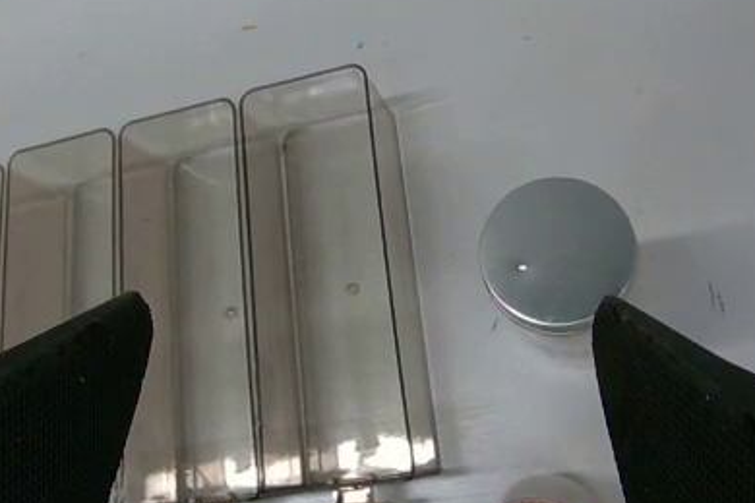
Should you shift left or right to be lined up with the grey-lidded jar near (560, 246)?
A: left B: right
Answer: B
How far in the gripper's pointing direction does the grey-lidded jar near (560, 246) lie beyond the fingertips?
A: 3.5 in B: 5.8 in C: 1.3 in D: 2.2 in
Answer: A
